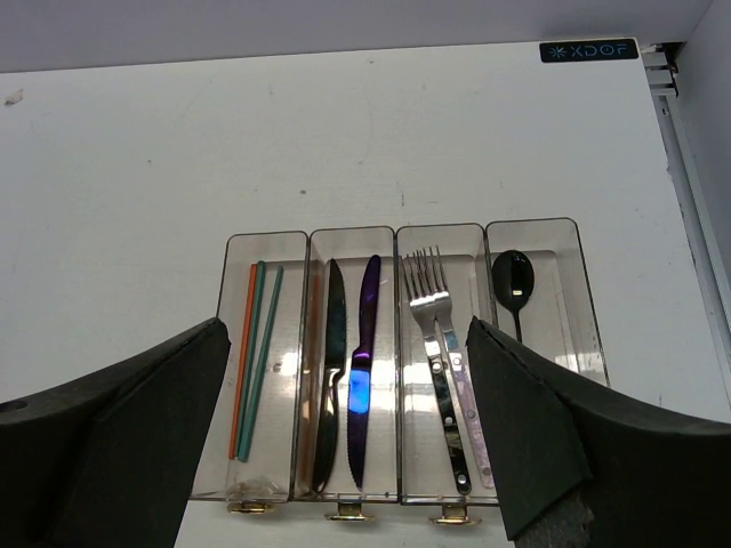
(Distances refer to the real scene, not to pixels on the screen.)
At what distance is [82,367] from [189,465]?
1.357 feet

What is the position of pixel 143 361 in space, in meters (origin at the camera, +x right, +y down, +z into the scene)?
(-0.051, 0.019, 0.103)

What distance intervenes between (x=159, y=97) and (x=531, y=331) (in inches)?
21.55

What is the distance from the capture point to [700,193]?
1.533 ft

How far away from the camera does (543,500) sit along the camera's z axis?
0.288 ft

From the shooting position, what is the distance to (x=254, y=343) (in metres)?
0.437

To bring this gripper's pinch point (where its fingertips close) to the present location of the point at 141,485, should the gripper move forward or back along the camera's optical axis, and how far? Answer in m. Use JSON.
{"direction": "back", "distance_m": 0.057}

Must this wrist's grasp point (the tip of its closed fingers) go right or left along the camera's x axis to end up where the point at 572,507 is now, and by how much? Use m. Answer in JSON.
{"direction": "right", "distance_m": 0.042}

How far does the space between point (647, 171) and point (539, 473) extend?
1.569ft

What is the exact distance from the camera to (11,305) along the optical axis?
1.612ft

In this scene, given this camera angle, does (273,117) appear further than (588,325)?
Yes

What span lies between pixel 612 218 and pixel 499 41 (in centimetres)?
27.5

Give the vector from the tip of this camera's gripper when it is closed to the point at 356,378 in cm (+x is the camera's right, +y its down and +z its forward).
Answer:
(-0.2, 7.3, 26.0)

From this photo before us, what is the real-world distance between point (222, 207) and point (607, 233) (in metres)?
0.410

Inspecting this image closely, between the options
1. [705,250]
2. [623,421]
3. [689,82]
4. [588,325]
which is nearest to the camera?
[623,421]

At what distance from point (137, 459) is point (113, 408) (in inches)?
0.63

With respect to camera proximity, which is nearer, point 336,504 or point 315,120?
point 336,504

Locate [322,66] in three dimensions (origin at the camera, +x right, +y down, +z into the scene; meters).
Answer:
(-0.056, -0.277, 0.576)

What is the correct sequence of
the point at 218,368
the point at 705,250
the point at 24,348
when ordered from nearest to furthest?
the point at 218,368, the point at 705,250, the point at 24,348

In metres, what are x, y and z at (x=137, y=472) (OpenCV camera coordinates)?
(-0.047, 0.040, 0.092)

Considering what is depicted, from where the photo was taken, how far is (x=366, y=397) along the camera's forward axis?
0.402 metres

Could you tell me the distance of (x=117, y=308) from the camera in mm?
473

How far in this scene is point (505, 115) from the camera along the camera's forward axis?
51.1 centimetres

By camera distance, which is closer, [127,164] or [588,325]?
[588,325]

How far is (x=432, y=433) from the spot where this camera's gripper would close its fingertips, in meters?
0.272

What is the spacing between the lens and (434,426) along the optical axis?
389 mm

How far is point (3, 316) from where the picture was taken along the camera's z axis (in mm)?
487
